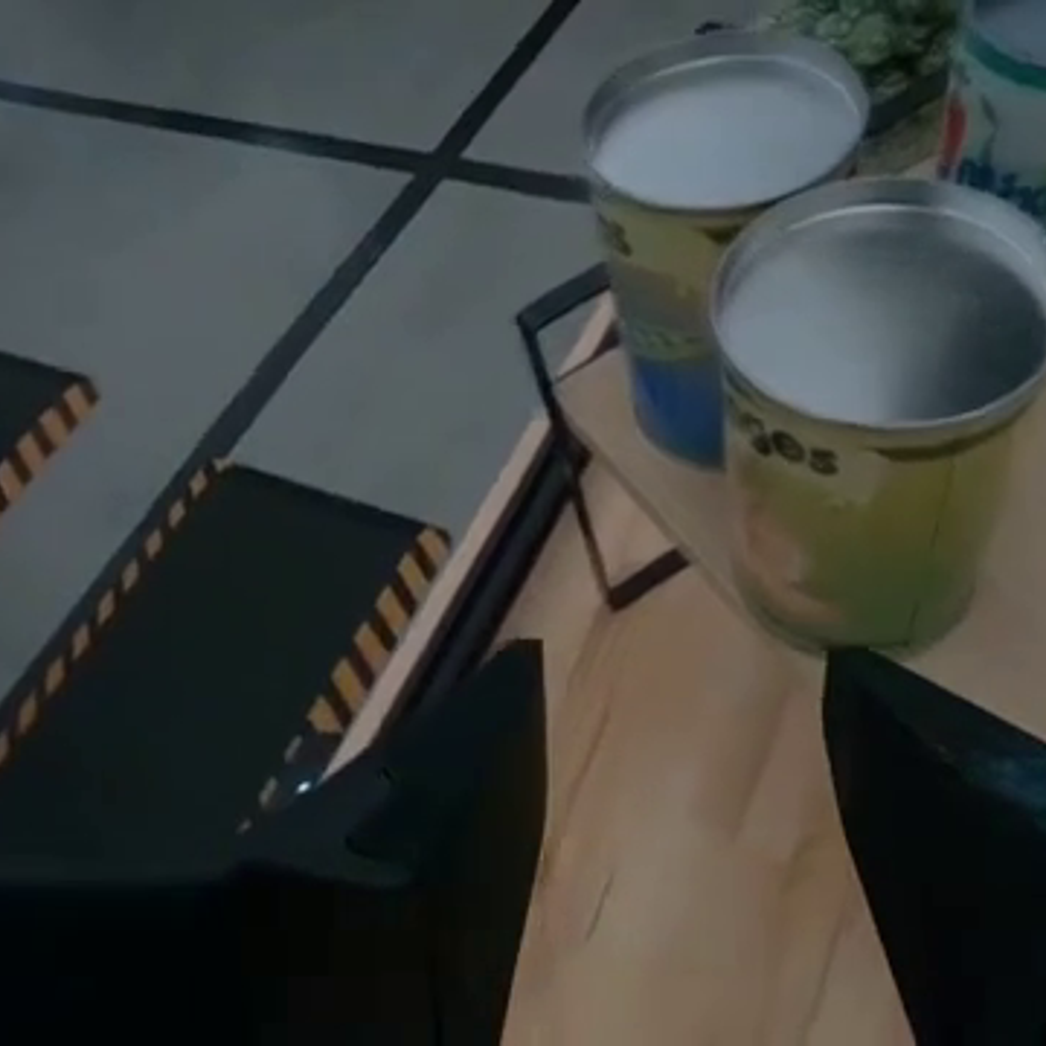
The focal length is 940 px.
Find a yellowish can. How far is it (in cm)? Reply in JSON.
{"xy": [887, 408], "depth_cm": 16.6}
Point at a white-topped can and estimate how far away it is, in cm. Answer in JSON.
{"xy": [713, 216], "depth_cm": 20.1}
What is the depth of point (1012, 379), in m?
0.165
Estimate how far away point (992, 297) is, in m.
0.177
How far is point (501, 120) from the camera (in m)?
2.118
